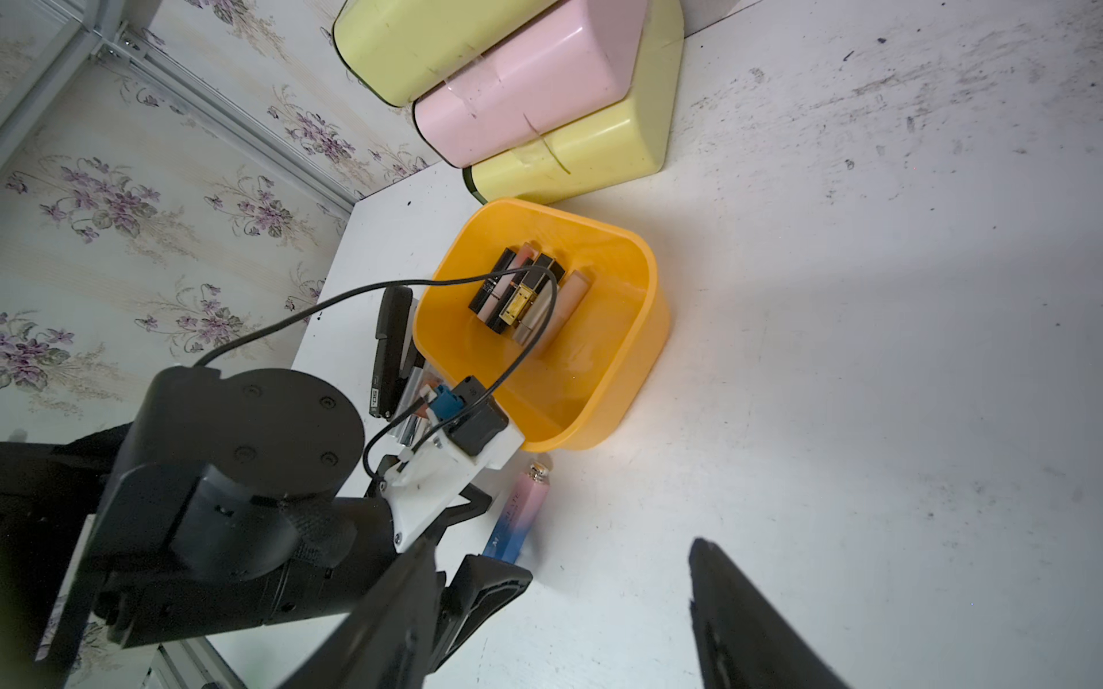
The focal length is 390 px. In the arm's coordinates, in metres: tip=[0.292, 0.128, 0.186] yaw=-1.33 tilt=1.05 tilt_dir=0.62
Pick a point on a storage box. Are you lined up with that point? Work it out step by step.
Storage box: pixel (650, 310)
Where the gripper would land if lowered vertically: (723, 560)
Offset right in the image ≈ -0.008 m
Offset up in the image ≈ 0.134 m
Image right, in the arm's axes = (cos(yaw), sin(yaw)) = (cos(-1.33), sin(-1.33)) = (0.238, -0.971)
Image up, in the arm's axes = (-sin(yaw), cos(yaw)) = (0.971, 0.238)
Move = offset right × image right + offset up × image up = -0.008 × (0.238, -0.971) + 0.134 × (0.971, 0.238) = (0.128, 0.040) m
Goal = tip + move = (0.292, 0.128) + (0.128, 0.040) = (0.420, 0.168) m
Length of the move = √(0.128² + 0.040²) = 0.134 m
Lined up (within 0.02 m)? 0.134 ≥ 0.02, so no
